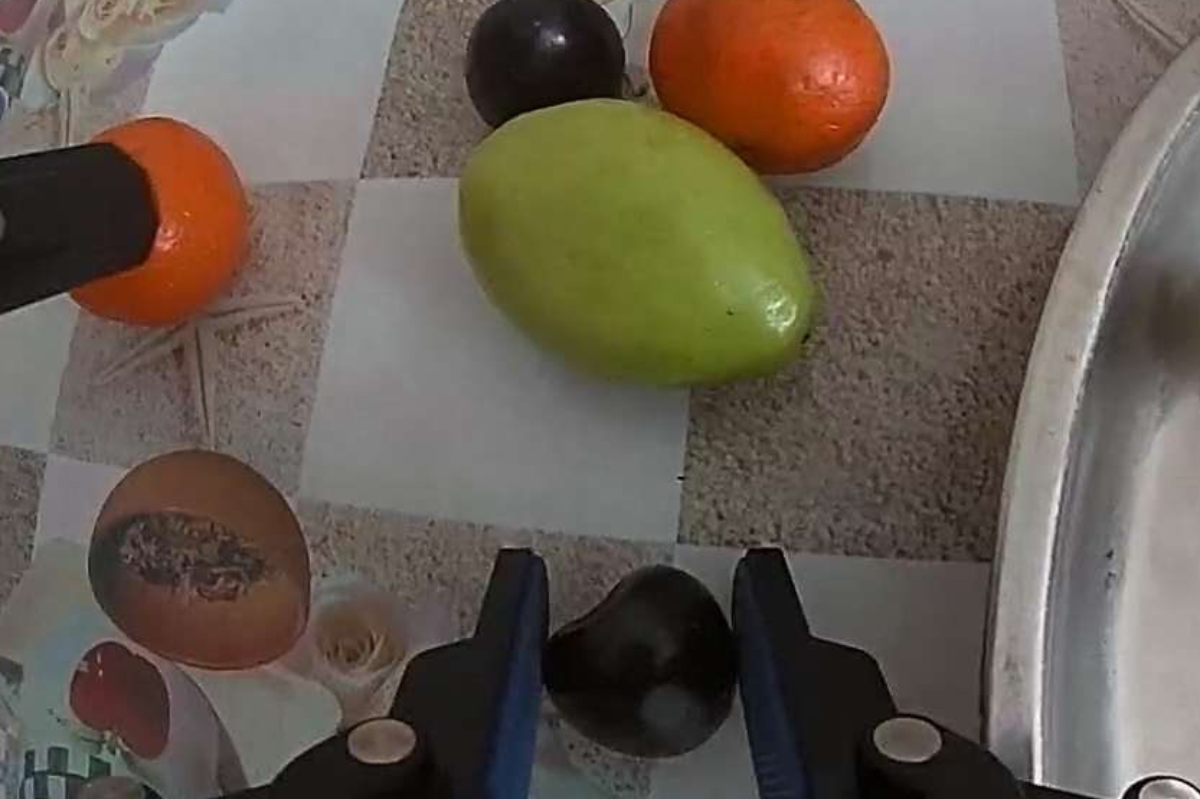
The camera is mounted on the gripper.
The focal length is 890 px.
right or left: where does the green fruit at (621, 233) have to go to get to the shiny round metal tray at (1125, 583)?
Answer:
right
Is the width of the green fruit at (621, 233) over 7 cm?
Answer:
no
For the green fruit at (621, 233) to reach the shiny round metal tray at (1125, 583), which vertical direction in the image does it need to move?
Answer:
down
